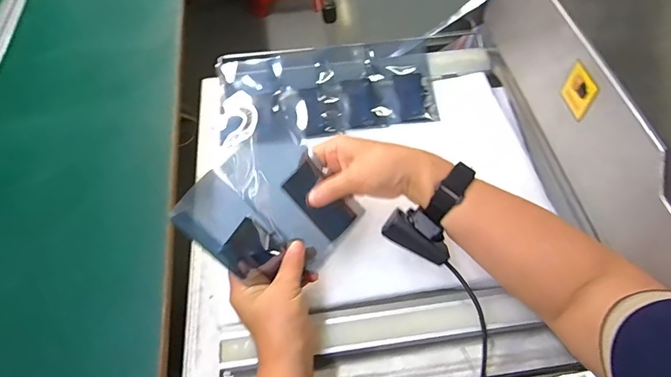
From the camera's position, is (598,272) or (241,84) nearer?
(598,272)

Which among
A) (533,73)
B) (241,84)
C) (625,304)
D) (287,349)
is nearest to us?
(625,304)

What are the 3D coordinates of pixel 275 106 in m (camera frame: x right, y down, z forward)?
(-0.087, -0.118, 0.604)

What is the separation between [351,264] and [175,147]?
0.994 ft

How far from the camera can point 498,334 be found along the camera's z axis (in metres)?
0.45

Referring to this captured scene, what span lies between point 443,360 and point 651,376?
8.35 inches

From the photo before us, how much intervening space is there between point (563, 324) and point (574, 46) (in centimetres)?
29.0

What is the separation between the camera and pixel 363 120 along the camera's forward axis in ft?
1.94

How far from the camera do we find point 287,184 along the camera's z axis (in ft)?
1.44

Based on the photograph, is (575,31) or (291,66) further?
(291,66)

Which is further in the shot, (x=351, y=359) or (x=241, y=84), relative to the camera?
(x=241, y=84)

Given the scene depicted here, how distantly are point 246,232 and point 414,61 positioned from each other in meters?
0.39

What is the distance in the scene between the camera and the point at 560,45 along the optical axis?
0.47 metres

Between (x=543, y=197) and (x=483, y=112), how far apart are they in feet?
0.49

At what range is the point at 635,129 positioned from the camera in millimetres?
382

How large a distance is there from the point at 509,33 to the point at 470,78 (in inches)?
3.04

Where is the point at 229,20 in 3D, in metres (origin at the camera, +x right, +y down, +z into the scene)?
(-0.465, -0.739, 1.837)

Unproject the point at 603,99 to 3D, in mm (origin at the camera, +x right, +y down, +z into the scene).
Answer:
(268, -89, 418)

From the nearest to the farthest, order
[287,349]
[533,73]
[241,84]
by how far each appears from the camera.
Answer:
[287,349], [533,73], [241,84]

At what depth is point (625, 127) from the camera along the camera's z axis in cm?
39.4

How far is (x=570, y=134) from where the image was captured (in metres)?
0.47

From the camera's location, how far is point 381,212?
48.7 cm

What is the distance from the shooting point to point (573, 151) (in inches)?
18.63
